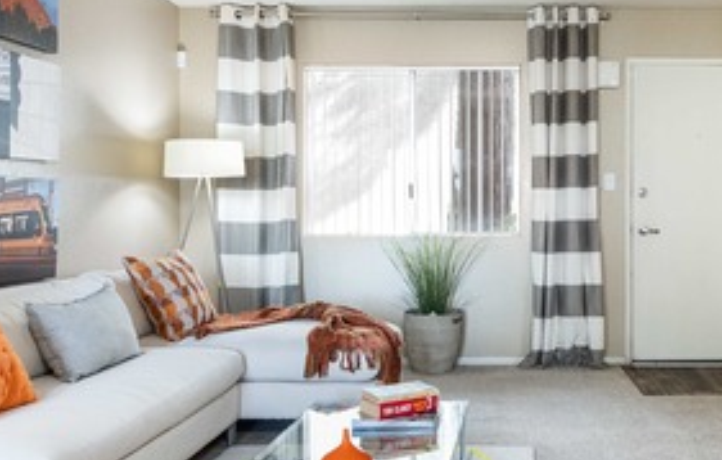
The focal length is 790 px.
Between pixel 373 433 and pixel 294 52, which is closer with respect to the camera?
pixel 373 433

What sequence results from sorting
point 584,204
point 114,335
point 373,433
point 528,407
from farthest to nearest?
1. point 584,204
2. point 528,407
3. point 114,335
4. point 373,433

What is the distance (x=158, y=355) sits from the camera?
12.0ft

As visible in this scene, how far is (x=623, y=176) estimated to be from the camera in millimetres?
5284

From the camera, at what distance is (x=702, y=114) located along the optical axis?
5.19 metres

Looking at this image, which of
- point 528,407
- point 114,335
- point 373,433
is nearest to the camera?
point 373,433

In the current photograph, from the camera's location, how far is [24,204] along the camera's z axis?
392 cm

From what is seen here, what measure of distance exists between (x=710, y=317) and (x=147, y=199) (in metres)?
3.81

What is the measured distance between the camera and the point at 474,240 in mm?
5475

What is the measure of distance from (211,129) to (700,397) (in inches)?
145

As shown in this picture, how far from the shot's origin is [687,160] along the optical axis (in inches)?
205

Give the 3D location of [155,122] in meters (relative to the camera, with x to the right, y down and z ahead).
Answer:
(-1.26, -0.69, 5.38)

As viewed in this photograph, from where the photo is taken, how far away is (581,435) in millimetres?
3710

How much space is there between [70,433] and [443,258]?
3221mm

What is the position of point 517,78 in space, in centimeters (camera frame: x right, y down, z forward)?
(112, -106, 544)

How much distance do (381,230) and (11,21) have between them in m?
2.62

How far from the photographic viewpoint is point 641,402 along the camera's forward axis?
4.28 m

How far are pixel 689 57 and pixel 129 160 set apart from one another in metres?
3.70

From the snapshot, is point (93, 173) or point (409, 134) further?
point (409, 134)

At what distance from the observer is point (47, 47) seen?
13.4ft

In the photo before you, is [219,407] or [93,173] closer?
[219,407]

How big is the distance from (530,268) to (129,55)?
2.86 meters

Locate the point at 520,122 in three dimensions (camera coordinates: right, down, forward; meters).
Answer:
(1.13, -0.76, 5.43)
